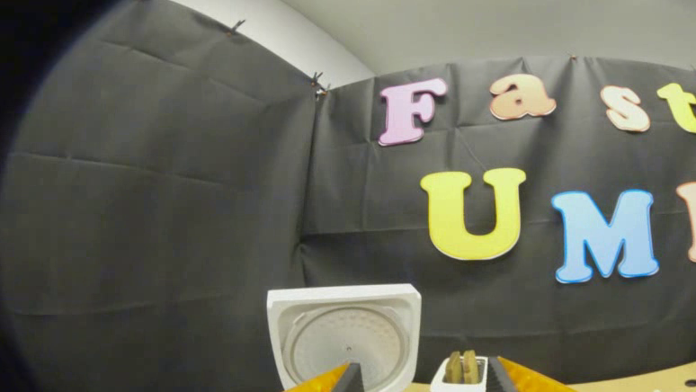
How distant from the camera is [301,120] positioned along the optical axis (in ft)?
4.505

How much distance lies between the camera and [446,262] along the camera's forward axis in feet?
2.822

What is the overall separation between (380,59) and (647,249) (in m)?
3.187

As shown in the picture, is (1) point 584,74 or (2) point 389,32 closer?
(1) point 584,74

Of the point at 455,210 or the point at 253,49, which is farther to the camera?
the point at 253,49

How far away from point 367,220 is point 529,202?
585 mm

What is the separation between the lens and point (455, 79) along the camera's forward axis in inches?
43.68

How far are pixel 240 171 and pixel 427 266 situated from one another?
0.783 meters

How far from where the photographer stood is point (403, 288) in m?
0.452

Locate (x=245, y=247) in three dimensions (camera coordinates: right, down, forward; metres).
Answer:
(-0.380, 0.194, 0.982)

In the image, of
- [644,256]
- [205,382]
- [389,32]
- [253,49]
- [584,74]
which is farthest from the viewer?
[389,32]

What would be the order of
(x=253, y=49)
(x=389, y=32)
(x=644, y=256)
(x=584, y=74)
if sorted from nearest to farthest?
(x=644, y=256) < (x=584, y=74) < (x=253, y=49) < (x=389, y=32)

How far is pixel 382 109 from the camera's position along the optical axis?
125.1cm

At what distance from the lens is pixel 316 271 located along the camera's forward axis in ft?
3.705

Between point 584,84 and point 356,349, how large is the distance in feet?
4.168

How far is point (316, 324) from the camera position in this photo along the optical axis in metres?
0.411

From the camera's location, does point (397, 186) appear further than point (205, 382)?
Yes

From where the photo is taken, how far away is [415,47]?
2621 millimetres

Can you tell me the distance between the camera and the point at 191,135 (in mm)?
873

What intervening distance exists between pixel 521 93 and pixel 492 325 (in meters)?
0.985

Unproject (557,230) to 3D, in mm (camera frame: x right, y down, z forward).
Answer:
(625, 100, 694)

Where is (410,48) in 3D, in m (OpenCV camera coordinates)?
(0.534, -1.819, 2.653)

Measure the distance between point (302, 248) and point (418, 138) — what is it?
2.303 feet
